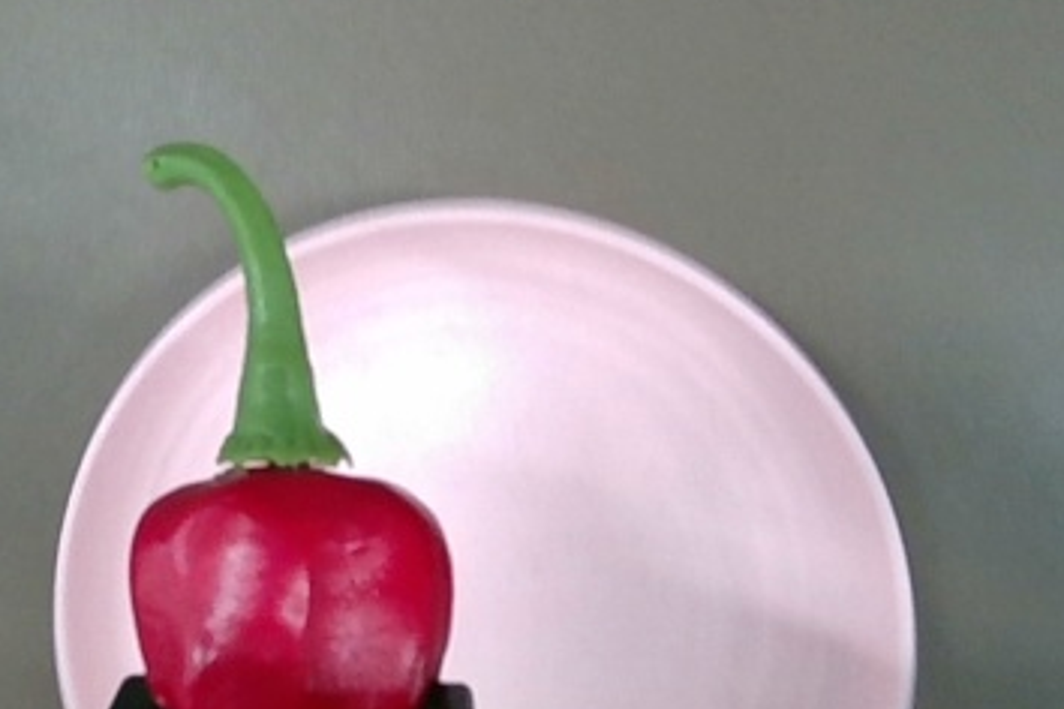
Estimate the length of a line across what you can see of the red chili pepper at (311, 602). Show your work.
True size ~ 4.0 cm
Opposite edges: (133, 602), (449, 602)
Size in pixels = 449 - 133 = 316 px
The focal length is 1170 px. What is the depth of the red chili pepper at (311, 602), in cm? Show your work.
Depth = focal length * true size / size in pixels = 1170 * 4.0 / 316 = 14.8 cm
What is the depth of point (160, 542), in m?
0.147
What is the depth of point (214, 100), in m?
0.295
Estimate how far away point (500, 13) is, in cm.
28.4
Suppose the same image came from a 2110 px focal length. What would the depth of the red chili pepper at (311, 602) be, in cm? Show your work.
Depth = focal length * true size / size in pixels = 2110 * 4.0 / 316 = 26.7 cm
